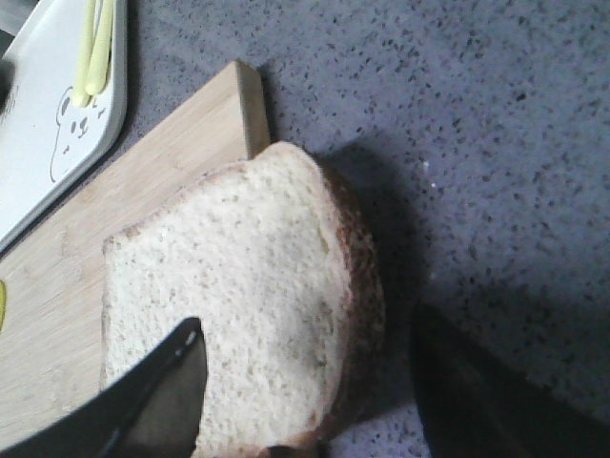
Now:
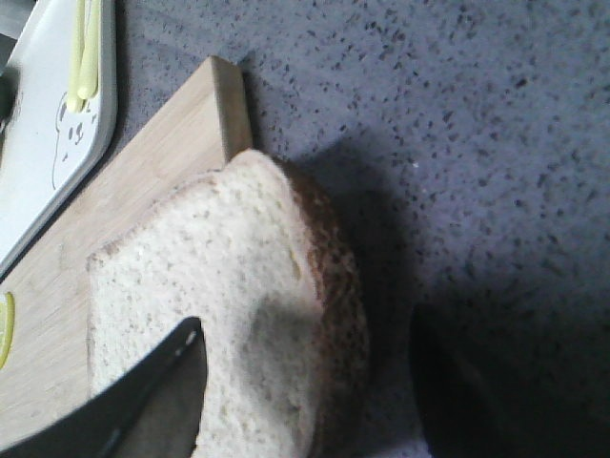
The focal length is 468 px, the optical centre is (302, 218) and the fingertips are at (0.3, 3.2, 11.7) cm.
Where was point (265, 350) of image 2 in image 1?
[293, 315]
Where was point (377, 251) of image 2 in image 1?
[389, 237]
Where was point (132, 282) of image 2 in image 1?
[155, 261]
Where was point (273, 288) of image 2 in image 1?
[302, 261]
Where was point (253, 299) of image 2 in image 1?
[281, 271]
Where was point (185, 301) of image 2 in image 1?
[211, 277]
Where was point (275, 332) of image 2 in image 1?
[303, 299]
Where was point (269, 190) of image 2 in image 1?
[300, 177]
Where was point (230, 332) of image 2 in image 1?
[258, 301]
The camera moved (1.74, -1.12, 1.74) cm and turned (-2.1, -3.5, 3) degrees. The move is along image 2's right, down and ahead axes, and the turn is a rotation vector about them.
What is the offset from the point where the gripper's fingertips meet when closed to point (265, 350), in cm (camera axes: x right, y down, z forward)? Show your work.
Match in image 1: (293, 315)
Lens distortion: small
Without the rotation = (293, 315) rotated by (2.1, 3.5, -3) degrees = (326, 297)
Shift in x = 326 - 265 = 61 px
Pixels from centre = 326 - 302 = 24 px
Depth = (focal length * move right - pixels from centre * move ahead) / shift = (468 * 1.74 - 24 * 1.74) / 61 = (814.32 - 41.76) / 61 = 772.56 / 61 = 12.7 cm
Right of the camera = (x - centre x) * depth / focal length = (265 - 302) * 12.7 / 468 = -1.0 cm
Down from the camera = (y - centre y) * depth / focal length = (350 - 218) * 12.7 / 468 = 3.6 cm
From the fingertips = (right, down, depth) - fingertips = (-1.0, 3.6, 12.7) - (0.3, 3.2, 11.7) = (-1.3, 0.4, 1.0) cm
Between the fingers? maybe
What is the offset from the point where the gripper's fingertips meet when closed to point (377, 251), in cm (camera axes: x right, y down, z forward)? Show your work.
Match in image 1: (389, 237)
Lens distortion: small
Without the rotation = (389, 237) rotated by (2.1, 3.5, -3) degrees = (419, 215)
Shift in x = 419 - 377 = 42 px
Pixels from centre = 419 - 302 = 117 px
Depth = (focal length * move right - pixels from centre * move ahead) / shift = (468 * 1.74 - 117 * 1.74) / 42 = (814.32 - 203.58) / 42 = 610.74 / 42 = 14.5 cm
Right of the camera = (x - centre x) * depth / focal length = (377 - 302) * 14.5 / 468 = 2.3 cm
Down from the camera = (y - centre y) * depth / focal length = (251 - 218) * 14.5 / 468 = 1.0 cm
From the fingertips = (right, down, depth) - fingertips = (2.3, 1.0, 14.5) - (0.3, 3.2, 11.7) = (2.0, -2.2, 2.8) cm
Between the fingers? no
